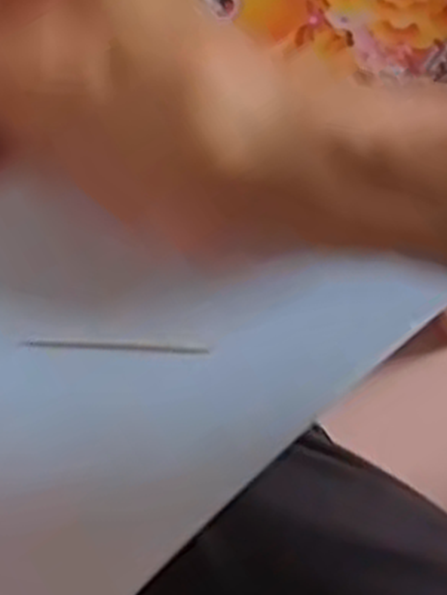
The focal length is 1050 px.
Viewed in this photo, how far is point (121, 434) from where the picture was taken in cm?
36.5

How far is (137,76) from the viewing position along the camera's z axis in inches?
8.88

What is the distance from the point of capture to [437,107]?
0.245 meters

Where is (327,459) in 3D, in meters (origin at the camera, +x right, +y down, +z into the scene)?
(0.048, 0.074, 0.506)

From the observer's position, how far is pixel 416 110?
243 millimetres

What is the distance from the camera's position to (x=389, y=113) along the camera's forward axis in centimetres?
24.1

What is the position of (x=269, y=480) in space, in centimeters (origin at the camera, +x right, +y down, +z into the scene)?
(2.0, 8.1, 48.9)

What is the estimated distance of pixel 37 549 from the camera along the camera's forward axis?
0.350m

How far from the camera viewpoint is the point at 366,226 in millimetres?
257

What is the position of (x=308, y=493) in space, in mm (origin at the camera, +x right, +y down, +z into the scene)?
(37, 86, 486)

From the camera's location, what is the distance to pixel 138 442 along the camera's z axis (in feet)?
1.187

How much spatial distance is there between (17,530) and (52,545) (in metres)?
0.013

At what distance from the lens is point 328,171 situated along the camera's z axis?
0.241m
